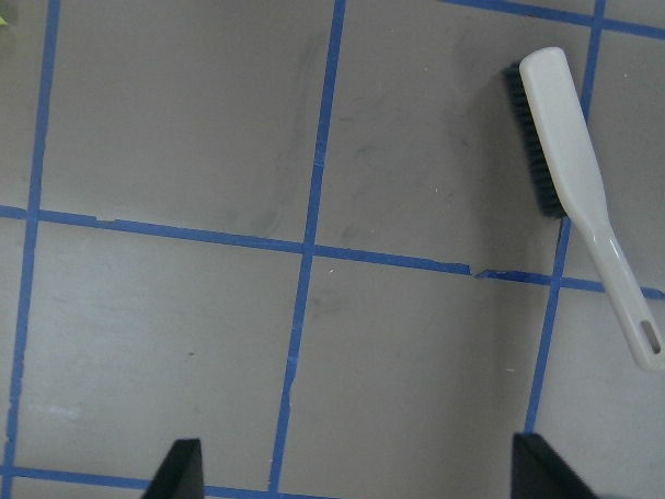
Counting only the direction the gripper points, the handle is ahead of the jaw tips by 25.9 cm.
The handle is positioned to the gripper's right.
